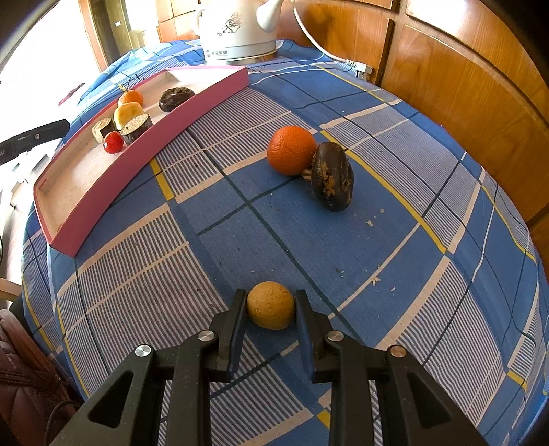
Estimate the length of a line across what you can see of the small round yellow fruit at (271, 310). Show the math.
Actual size ≈ 2.7 cm
Endpoints: (271, 281), (271, 330)
Size in pixels = 330 - 281 = 49 px
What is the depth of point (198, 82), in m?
0.25
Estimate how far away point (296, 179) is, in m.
0.16
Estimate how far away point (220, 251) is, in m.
0.14
